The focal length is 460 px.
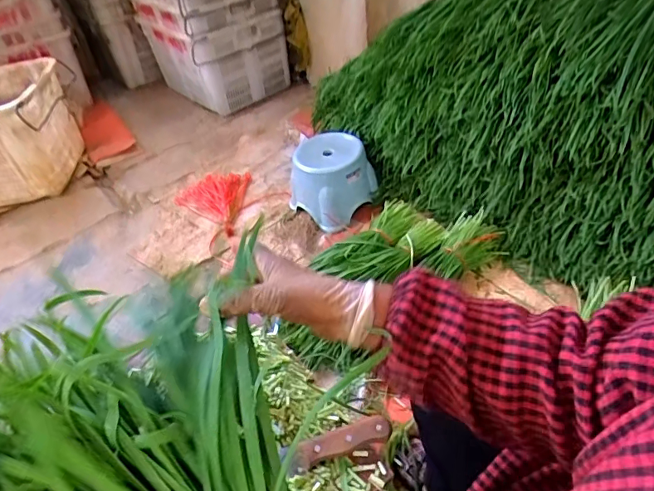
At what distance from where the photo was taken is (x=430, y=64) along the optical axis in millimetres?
1066

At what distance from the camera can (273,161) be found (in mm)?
1520

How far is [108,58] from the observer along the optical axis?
185.8cm

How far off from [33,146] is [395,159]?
1.05 m

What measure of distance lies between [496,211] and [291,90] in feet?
3.28

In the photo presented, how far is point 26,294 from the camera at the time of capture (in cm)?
123.5

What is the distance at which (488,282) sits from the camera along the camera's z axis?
106.9 centimetres

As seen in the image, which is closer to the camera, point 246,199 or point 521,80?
point 521,80

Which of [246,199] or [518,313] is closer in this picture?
[518,313]

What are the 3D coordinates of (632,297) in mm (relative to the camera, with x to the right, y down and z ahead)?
(226, 38, 343)

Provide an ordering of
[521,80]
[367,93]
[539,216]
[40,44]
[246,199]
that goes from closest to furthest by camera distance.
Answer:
1. [521,80]
2. [539,216]
3. [367,93]
4. [246,199]
5. [40,44]

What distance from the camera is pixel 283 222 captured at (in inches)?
51.27

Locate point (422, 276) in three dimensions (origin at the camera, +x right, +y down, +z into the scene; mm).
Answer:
(77, 25, 375)

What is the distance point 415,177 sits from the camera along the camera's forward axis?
4.050ft

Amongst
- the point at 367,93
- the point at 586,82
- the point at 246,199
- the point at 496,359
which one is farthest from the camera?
the point at 246,199

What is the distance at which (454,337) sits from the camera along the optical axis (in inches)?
13.69

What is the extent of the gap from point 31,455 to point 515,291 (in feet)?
3.19

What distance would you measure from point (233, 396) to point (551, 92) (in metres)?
0.85

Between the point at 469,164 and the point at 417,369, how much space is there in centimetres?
80.5

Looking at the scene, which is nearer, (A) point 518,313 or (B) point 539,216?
(A) point 518,313

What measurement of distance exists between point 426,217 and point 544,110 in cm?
39.3

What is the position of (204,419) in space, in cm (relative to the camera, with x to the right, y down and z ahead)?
(-9.0, 12.7, 34.1)

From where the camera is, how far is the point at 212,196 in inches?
54.63
